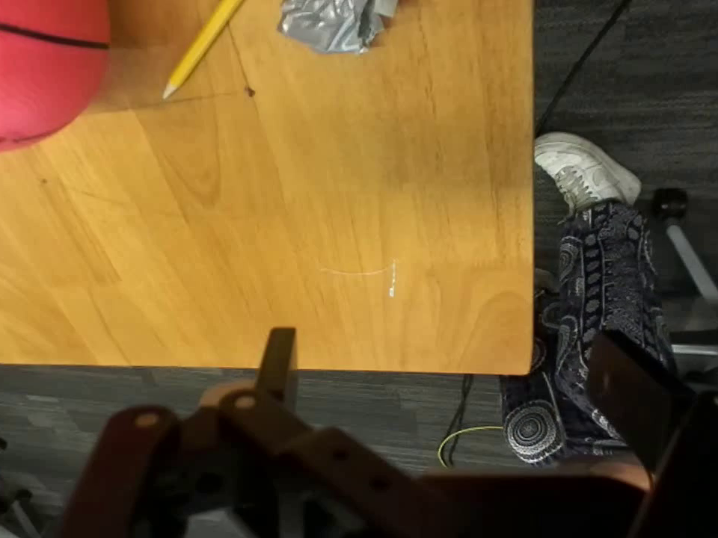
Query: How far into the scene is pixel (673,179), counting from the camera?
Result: 124.5 cm
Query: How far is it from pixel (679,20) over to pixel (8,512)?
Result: 345.7 cm
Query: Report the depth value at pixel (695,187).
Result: 124.7 cm
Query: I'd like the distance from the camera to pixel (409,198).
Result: 31.8 cm
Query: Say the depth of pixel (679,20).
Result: 105.2 cm
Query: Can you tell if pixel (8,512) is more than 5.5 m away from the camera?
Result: no
